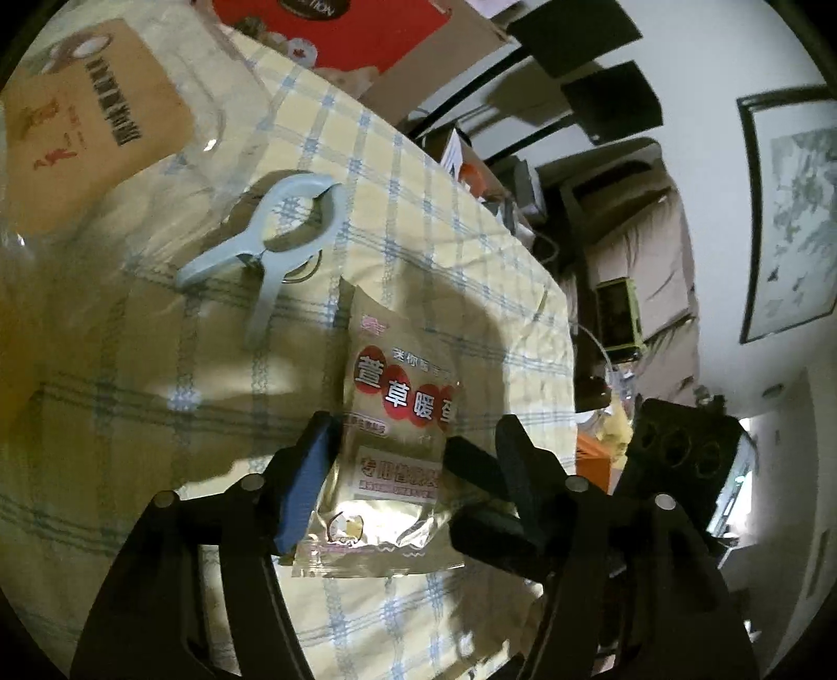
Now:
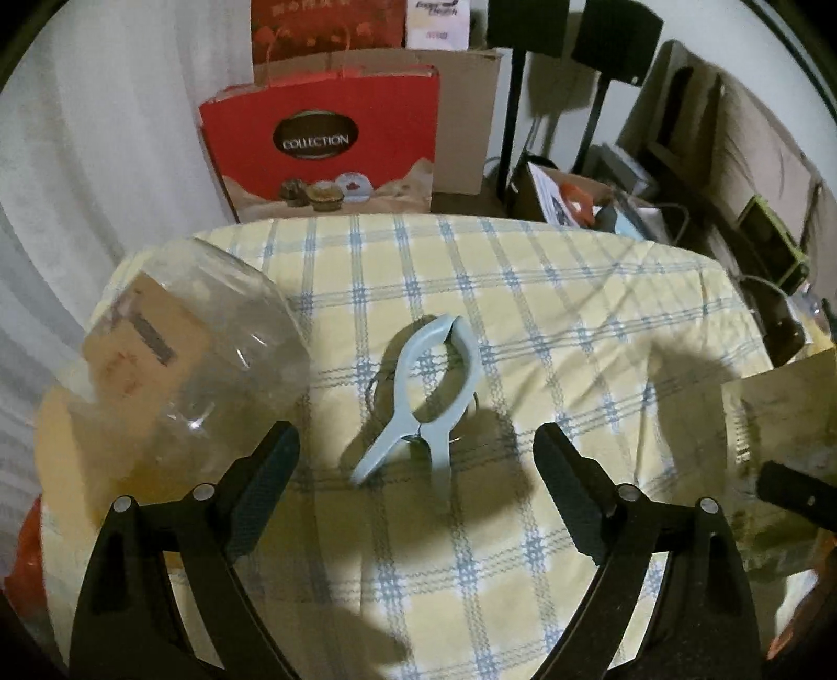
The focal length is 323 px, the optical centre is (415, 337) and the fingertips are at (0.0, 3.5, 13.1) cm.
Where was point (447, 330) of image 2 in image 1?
[323, 189]
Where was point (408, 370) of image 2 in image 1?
[272, 204]
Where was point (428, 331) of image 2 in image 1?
[308, 178]
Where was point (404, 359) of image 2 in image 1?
[274, 191]
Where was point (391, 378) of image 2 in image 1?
[255, 202]
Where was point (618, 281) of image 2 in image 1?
[477, 247]
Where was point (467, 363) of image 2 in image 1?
[326, 225]
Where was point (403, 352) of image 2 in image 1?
[277, 185]
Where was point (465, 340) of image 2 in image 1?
[335, 204]
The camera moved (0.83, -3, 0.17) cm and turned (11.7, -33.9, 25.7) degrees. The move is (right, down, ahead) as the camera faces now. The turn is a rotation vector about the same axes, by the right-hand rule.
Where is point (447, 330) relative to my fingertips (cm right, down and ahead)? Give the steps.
Match in image 1: (323, 189)
Lens distortion: too large to triangulate
Depth ≈ 15.0 cm
Right of the camera = (x − centre x) × depth / focal length = (447 − 415) × 15.0 / 323 = 1.5 cm
Down from the camera = (y − centre y) × depth / focal length = (330 − 337) × 15.0 / 323 = -0.3 cm
Offset = (right, down, depth) − fingertips = (1.5, -0.3, 15.0) − (0.0, 3.5, 13.1) = (1.5, -3.8, 1.9) cm
If I closed now, would that point be between the fingertips? no
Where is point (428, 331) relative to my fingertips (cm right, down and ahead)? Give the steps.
Match in image 1: (308, 178)
Lens distortion: too large to triangulate
Depth ≈ 14.5 cm
Right of the camera = (x − centre x) × depth / focal length = (428 − 415) × 14.5 / 323 = 0.6 cm
Down from the camera = (y − centre y) × depth / focal length = (331 − 337) × 14.5 / 323 = -0.3 cm
Offset = (right, down, depth) − fingertips = (0.6, -0.3, 14.5) − (0.0, 3.5, 13.1) = (0.6, -3.8, 1.4) cm
If I closed now, would that point be between the fingertips? no
